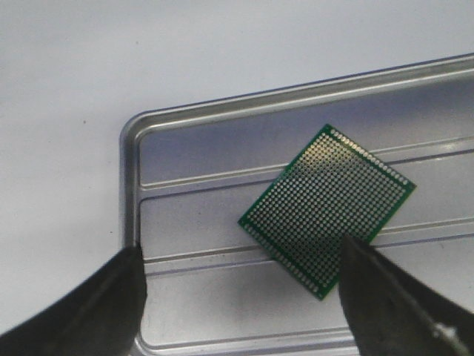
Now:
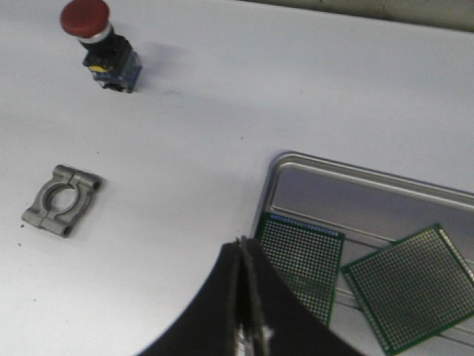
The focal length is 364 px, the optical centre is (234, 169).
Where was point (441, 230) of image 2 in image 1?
[332, 130]
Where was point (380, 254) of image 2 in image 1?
[276, 187]
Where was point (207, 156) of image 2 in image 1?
[51, 159]
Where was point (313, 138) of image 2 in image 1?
[165, 88]
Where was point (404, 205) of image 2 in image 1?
[284, 121]
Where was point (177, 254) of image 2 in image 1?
[48, 290]
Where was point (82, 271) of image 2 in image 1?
out of view
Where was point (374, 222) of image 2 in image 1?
[259, 154]
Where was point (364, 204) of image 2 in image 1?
[241, 138]
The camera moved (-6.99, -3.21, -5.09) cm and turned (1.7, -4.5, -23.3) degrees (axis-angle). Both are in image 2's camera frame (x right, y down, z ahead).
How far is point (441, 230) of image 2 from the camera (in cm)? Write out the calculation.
In image 1: (332, 130)
Lens distortion: small
With the camera's turn undone = (332, 130) rotated by (-1.7, 4.5, 23.3) degrees = (368, 188)
Disparity in x = 368 - 441 = -73 px
Pixels from centre = 368 - 234 = 134 px
Depth = (focal length · move right - pixels from centre · move ahead) / disparity = (364 · (-6.99) - 134 · (-5.09)) / (-73) = (-2544.36 - (-682.06)) / (-73) = -1862.3 / (-73) = 25.5 cm
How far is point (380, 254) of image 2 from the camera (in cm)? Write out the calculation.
In image 1: (276, 187)
Lens distortion: small
With the camera's turn undone = (276, 187) rotated by (-1.7, 4.5, 23.3) degrees = (292, 219)
Disparity in x = 292 - 380 = -88 px
Pixels from centre = 292 - 234 = 58 px
Depth = (focal length · move right - pixels from centre · move ahead) / disparity = (364 · (-6.99) - 58 · (-5.09)) / (-88) = (-2544.36 - (-295.22)) / (-88) = -2249.14 / (-88) = 25.6 cm
